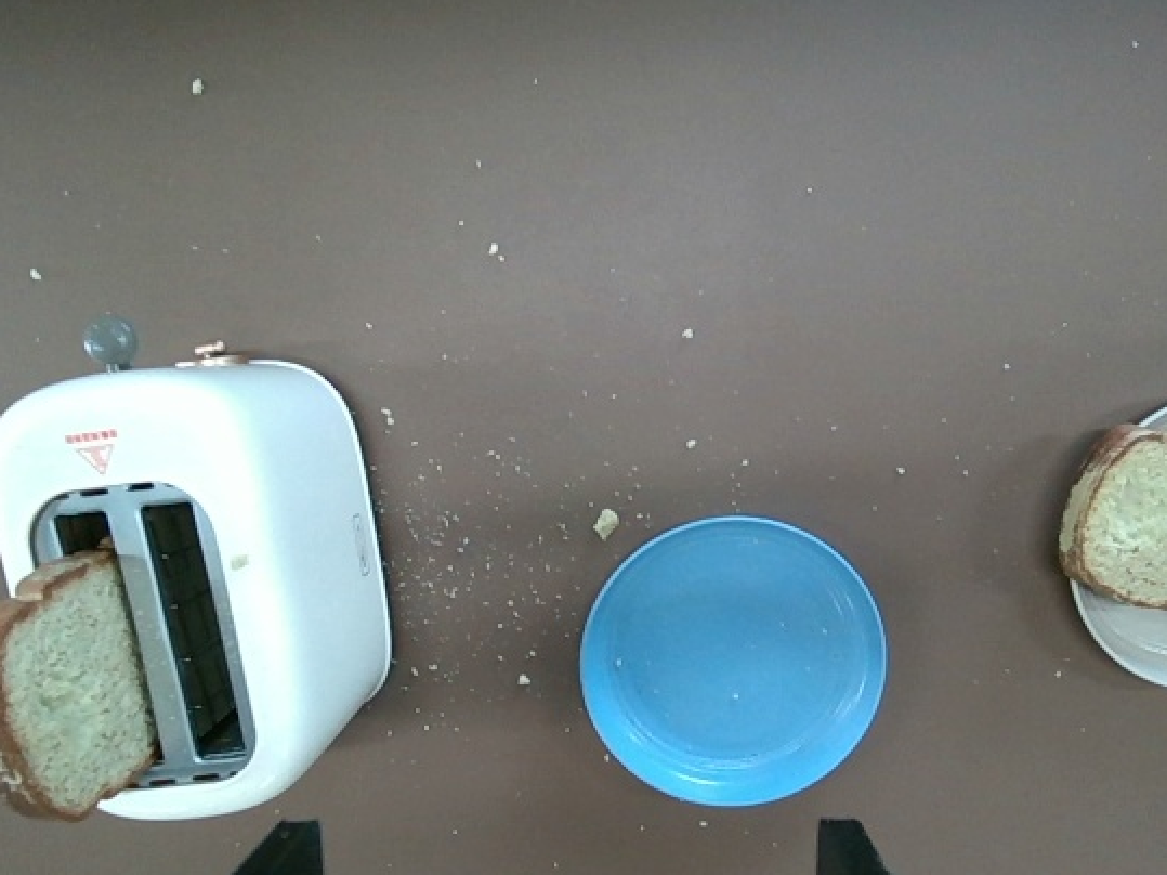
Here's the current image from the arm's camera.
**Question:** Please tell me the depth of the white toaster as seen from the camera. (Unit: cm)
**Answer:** 41.8 cm

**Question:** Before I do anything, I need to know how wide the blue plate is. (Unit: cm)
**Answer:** 20.0 cm

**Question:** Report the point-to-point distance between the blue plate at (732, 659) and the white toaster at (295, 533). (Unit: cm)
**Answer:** 28.9 cm

